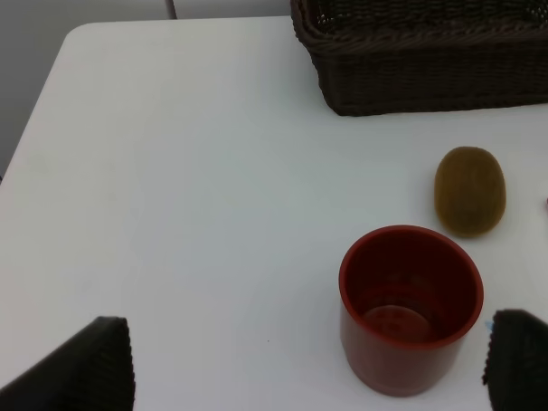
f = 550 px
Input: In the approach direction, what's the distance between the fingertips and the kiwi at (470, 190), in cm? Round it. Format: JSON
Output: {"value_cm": 30}
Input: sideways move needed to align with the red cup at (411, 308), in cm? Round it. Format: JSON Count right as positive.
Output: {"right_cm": 8}
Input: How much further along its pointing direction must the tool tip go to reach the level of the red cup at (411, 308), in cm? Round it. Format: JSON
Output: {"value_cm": 23}
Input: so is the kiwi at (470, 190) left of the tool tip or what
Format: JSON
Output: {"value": false}
